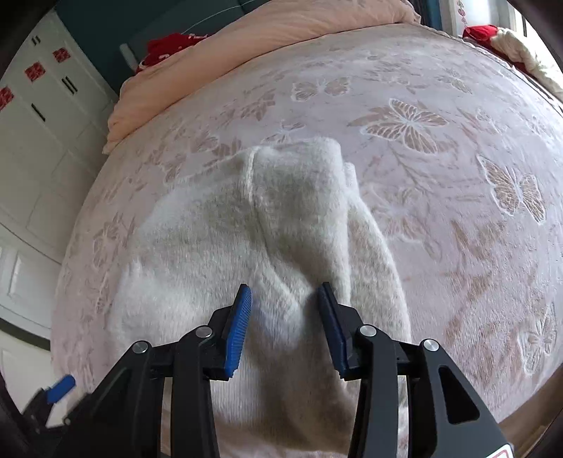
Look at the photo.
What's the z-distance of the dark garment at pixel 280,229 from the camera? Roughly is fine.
I don't see any dark garment in this image.
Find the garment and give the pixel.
267,225
